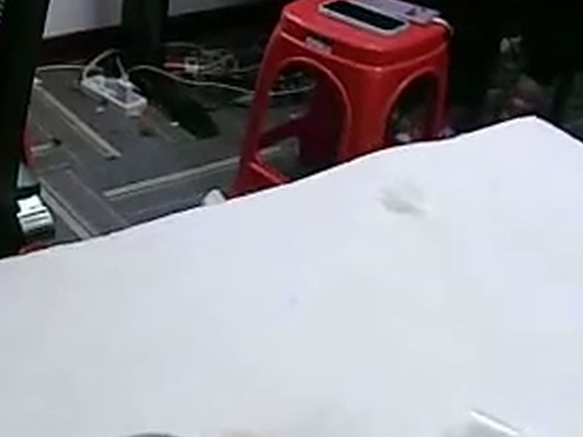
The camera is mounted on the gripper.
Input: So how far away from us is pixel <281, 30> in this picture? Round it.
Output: 181 cm
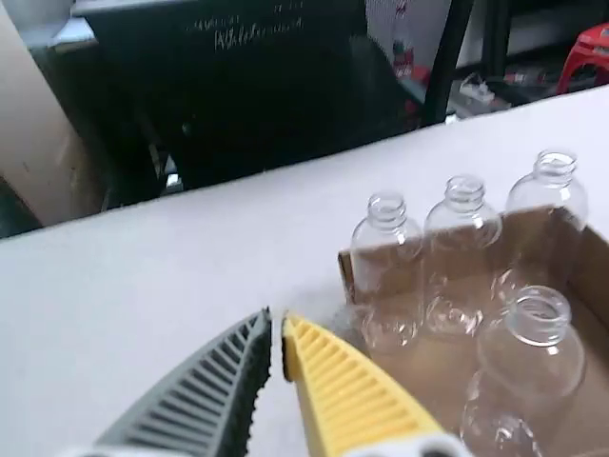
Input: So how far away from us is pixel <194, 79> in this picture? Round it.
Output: 55 cm
